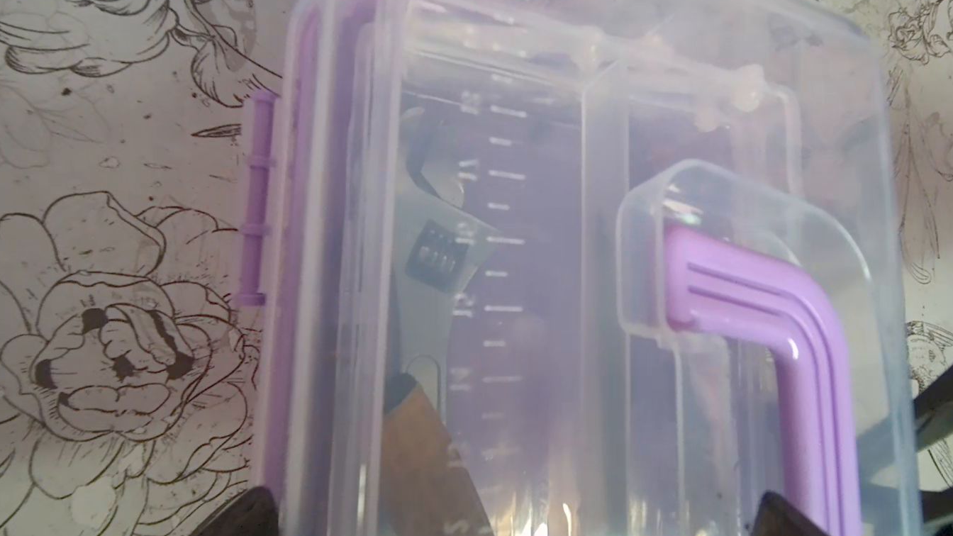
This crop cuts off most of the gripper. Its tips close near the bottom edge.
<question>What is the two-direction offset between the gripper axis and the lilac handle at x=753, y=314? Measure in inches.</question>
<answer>right by 1.8, then up by 1.3</answer>
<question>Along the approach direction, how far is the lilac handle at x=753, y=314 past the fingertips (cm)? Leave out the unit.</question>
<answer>1.8</answer>
